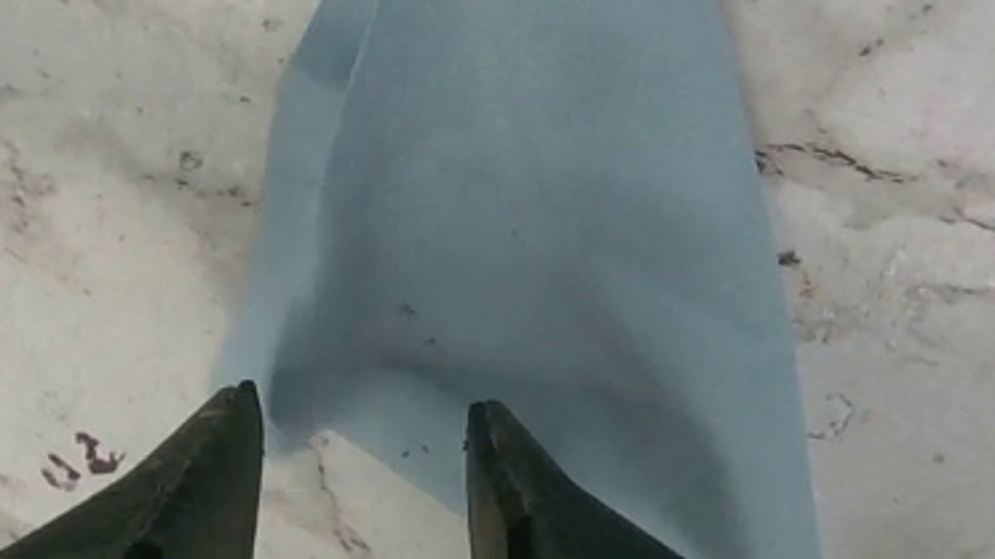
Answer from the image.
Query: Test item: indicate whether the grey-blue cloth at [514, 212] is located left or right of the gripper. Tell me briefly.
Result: For alignment with the grey-blue cloth at [514, 212], the direction of travel is right.
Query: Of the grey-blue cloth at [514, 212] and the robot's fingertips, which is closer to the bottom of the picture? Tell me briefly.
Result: The robot's fingertips are closer to the bottom edge than the grey-blue cloth at [514, 212].
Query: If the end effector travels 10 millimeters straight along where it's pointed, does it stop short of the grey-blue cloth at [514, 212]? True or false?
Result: true
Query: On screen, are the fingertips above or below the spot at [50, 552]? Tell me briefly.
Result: The fingertips appear above the spot at [50, 552] in the photo.
